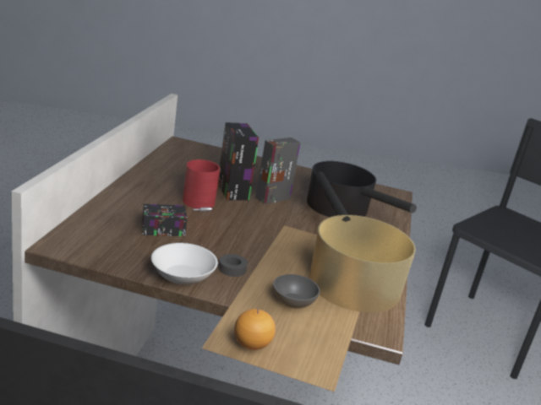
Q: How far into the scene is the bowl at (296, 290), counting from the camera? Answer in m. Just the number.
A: 1.26
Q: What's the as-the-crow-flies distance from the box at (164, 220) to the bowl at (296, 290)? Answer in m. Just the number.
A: 0.33
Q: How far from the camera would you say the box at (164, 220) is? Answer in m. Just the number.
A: 1.38
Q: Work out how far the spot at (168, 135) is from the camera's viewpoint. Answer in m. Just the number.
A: 1.94
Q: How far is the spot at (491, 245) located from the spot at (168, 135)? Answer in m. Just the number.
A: 1.24
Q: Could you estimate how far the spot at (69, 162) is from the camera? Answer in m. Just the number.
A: 1.35
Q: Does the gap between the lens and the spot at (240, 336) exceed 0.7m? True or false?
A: true
